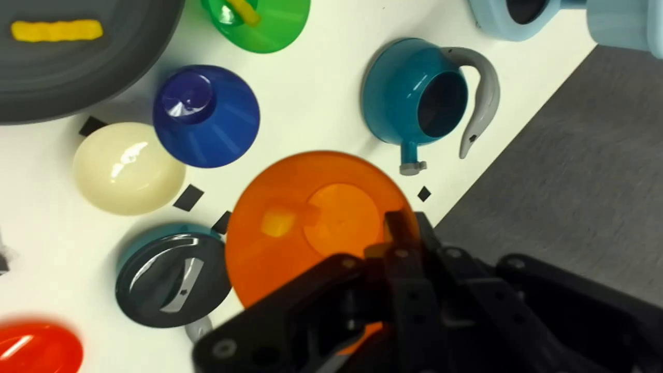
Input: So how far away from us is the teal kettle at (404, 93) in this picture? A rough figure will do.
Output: The depth is 41 centimetres.
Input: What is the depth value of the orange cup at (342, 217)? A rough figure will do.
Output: Somewhere near 18 centimetres.
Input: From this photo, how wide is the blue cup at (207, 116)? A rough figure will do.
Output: Probably around 8 centimetres.
